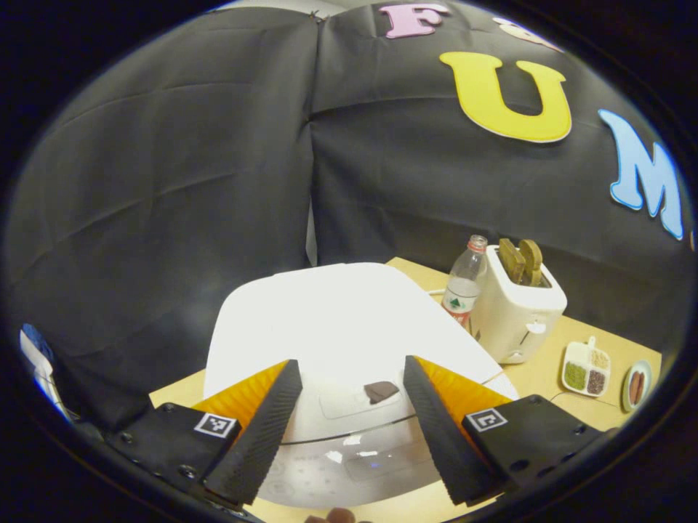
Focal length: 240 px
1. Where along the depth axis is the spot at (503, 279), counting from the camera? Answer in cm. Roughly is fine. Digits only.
32
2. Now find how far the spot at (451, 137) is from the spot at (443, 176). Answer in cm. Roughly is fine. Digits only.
11
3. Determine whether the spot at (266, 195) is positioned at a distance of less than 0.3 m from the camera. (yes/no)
No.
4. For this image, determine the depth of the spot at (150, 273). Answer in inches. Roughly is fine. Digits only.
17
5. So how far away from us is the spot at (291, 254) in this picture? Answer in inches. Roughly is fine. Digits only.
27
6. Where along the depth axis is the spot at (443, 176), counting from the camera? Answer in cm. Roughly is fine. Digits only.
46
